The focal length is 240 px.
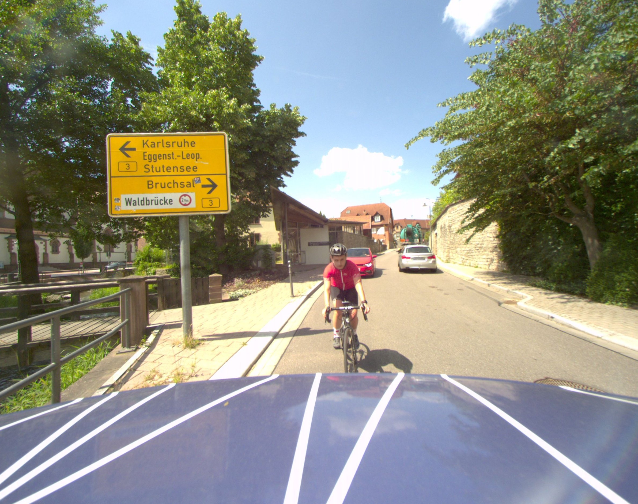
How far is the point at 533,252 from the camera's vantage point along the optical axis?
9.04 metres

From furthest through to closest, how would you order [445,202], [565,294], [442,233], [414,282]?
1. [445,202]
2. [442,233]
3. [414,282]
4. [565,294]

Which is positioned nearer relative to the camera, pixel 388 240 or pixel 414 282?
pixel 414 282

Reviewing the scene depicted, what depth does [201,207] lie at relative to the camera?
3684 millimetres

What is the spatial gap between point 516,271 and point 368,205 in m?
54.6

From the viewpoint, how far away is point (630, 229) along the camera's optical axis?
6256 mm

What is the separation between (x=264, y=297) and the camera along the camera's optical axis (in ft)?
25.1

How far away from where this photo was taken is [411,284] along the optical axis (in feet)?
33.1

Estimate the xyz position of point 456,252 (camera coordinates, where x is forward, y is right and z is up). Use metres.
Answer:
(15.73, 8.85, -0.02)

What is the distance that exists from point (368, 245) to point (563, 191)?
1048 inches

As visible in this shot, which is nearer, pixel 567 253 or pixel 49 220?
pixel 567 253

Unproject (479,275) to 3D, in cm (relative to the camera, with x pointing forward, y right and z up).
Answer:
(1114, 733, -108)

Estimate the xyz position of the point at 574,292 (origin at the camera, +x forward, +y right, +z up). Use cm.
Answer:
(635, 663, -107)

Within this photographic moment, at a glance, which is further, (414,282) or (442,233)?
(442,233)

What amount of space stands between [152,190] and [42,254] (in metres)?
60.7

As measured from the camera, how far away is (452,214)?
1618cm

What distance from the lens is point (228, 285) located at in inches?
392

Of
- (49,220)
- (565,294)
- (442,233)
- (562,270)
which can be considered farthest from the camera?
(442,233)

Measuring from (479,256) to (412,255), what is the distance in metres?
3.98

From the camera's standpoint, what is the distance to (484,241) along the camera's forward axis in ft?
40.8

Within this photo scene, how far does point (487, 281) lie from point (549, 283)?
2.33 metres

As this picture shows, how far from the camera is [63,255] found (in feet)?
153

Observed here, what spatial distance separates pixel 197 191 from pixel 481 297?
8.22m
